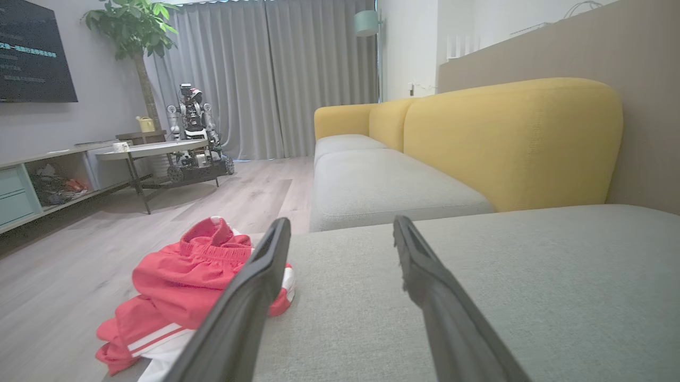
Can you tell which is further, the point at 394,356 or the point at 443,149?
the point at 443,149

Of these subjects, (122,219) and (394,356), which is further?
(122,219)

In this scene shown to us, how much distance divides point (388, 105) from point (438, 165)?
1213mm

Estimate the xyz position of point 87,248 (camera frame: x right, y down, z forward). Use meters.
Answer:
(-1.444, 0.264, 1.427)

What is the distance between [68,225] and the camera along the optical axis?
178.3 cm

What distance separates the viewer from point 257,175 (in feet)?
9.690

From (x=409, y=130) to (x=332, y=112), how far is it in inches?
60.51

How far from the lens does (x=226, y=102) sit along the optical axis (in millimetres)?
3730

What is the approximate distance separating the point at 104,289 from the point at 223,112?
10.763ft

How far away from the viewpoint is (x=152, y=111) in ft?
9.836

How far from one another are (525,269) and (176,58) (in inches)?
178.74

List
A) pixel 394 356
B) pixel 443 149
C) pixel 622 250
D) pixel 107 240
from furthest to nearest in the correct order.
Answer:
pixel 107 240 > pixel 443 149 > pixel 622 250 > pixel 394 356

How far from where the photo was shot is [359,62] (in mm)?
3681

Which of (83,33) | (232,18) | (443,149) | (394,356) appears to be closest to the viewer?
(394,356)

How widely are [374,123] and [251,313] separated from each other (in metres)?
2.741

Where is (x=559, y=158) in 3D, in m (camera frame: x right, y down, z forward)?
(0.612, -0.123, 0.703)

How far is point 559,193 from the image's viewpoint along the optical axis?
73.9cm

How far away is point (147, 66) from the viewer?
10.494ft

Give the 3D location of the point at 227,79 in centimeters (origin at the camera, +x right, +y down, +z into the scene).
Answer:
(-159.5, -174.6, 363.3)

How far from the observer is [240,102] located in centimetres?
374.0

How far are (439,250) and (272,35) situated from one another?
4011 millimetres

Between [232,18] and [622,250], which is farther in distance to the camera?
[232,18]

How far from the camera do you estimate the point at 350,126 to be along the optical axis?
3.026 metres
